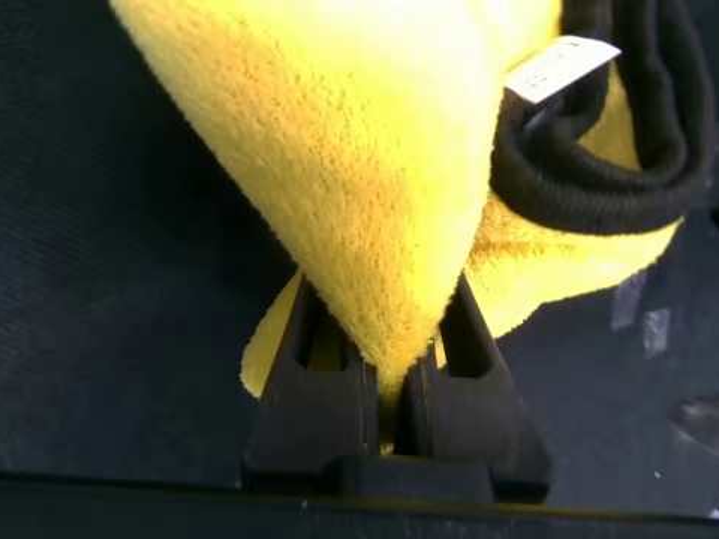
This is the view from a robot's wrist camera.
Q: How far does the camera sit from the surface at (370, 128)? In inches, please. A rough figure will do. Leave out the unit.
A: 3
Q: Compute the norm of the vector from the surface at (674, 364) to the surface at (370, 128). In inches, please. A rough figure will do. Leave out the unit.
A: 12
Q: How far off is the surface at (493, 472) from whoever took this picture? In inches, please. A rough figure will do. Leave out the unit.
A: 3
